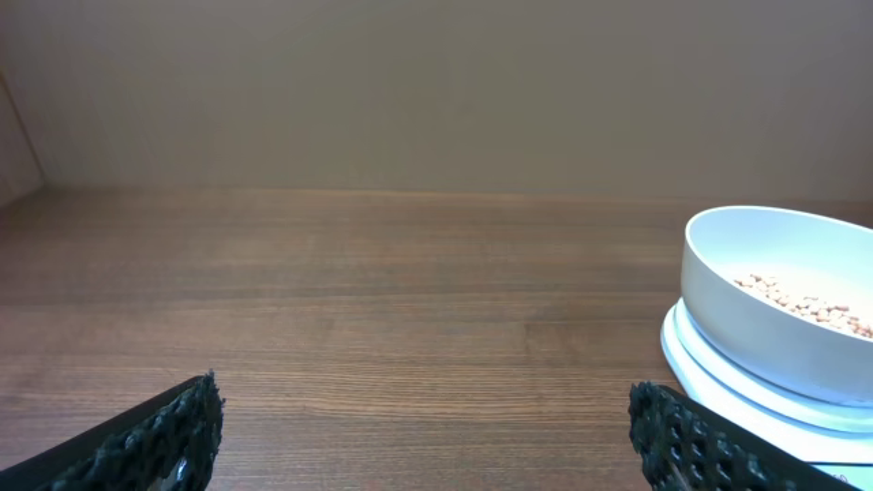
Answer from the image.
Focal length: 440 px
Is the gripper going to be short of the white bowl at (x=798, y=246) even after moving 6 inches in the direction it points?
yes

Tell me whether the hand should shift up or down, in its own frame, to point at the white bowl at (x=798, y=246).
down

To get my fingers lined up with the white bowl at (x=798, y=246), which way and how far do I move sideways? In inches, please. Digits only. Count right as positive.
11.3

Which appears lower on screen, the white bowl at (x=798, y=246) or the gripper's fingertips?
the gripper's fingertips

